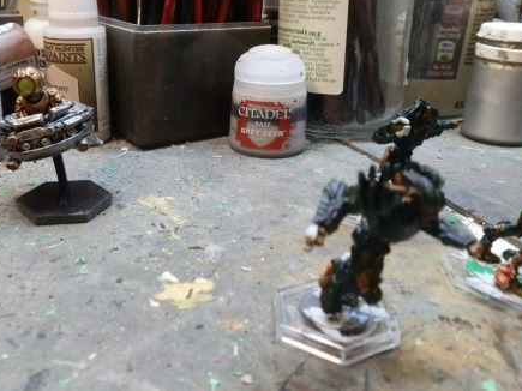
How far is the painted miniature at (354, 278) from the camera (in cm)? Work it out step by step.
Edges: (421, 164), (334, 363)
Physical size ≈ 4.3 cm
Size in pixels = √((421 − 334)² + (363 − 164)²) = 217 px
Focal length ≈ 520 px
Depth = focal length × physical size / size in pixels = 520 × 4.3 / 217 = 10.3 cm
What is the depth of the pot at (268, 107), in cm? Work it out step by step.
Edges: (268, 44), (268, 157)
Physical size ≈ 4.7 cm
Size in pixels = 157 − 44 = 113 px
Depth = focal length × physical size / size in pixels = 520 × 4.7 / 113 = 21.6 cm
